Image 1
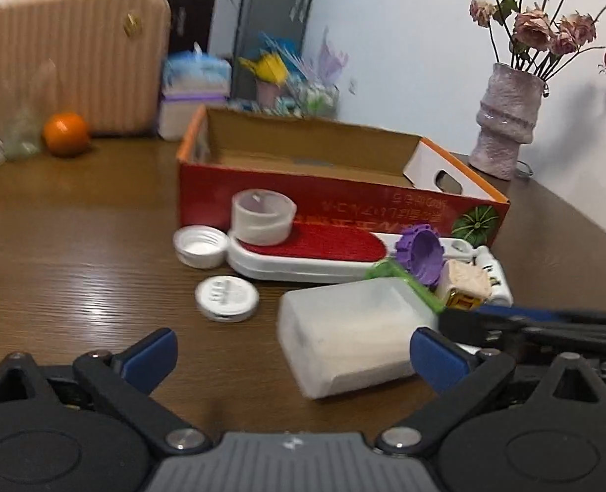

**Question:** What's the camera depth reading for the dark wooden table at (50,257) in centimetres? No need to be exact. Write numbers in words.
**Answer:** twenty-five centimetres

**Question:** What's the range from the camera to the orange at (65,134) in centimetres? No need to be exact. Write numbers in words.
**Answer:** forty centimetres

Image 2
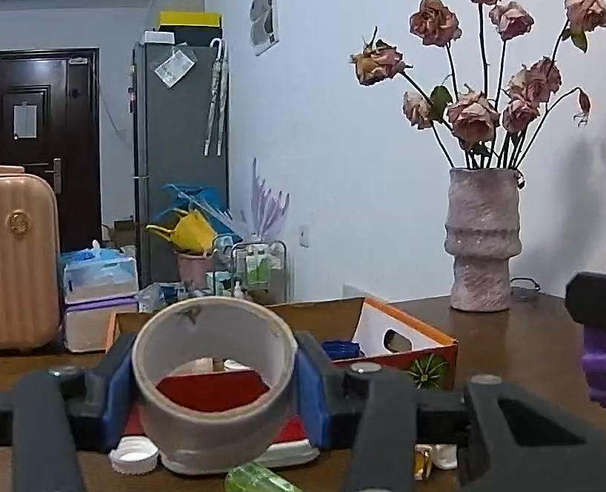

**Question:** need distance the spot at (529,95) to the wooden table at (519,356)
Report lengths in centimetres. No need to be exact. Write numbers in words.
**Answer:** thirty-eight centimetres

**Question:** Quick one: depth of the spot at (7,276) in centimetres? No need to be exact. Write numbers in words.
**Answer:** sixty-two centimetres

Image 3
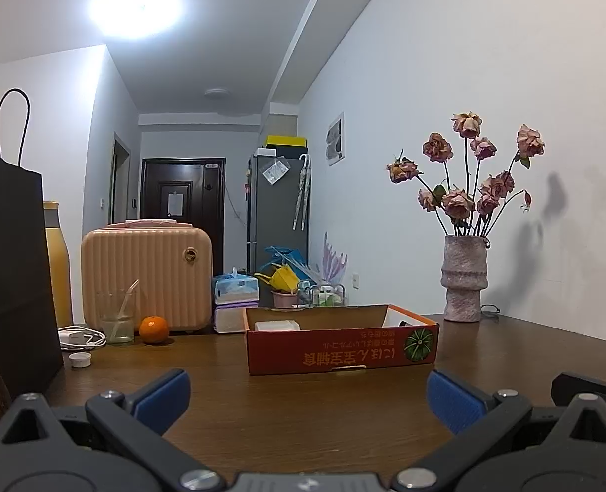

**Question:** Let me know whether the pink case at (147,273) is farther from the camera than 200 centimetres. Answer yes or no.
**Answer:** no

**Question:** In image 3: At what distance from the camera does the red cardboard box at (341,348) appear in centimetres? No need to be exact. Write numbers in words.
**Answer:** fifty-six centimetres

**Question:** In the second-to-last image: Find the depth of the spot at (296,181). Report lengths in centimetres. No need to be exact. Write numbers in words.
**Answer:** two hundred thirty centimetres

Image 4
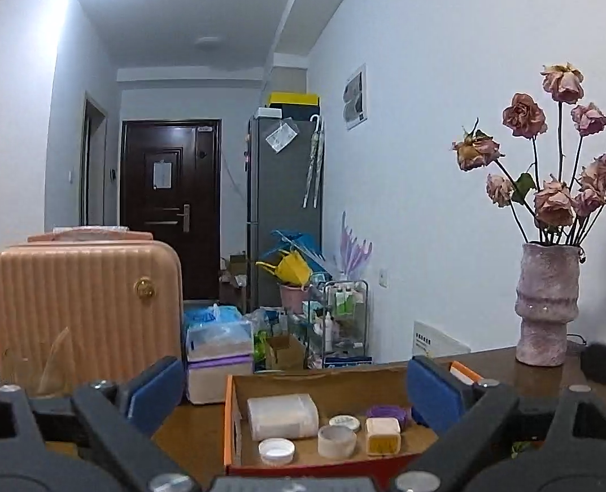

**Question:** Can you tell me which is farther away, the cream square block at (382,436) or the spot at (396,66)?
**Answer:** the spot at (396,66)

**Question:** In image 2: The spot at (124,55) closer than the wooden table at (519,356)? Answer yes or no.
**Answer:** no

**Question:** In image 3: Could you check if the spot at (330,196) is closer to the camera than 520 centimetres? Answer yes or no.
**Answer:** yes

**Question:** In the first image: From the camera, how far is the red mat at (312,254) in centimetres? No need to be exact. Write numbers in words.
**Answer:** twenty-eight centimetres

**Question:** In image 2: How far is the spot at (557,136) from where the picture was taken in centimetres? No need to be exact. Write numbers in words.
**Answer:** ninety-seven centimetres

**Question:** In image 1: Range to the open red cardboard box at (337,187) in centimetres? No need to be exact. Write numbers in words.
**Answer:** thirty-one centimetres

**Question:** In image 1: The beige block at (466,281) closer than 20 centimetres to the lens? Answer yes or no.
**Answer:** no

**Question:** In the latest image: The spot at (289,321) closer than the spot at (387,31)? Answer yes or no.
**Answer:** no

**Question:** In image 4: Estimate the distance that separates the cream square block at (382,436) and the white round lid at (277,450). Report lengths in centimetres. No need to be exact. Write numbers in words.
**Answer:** twelve centimetres

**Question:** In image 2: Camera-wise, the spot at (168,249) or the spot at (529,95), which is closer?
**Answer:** the spot at (529,95)

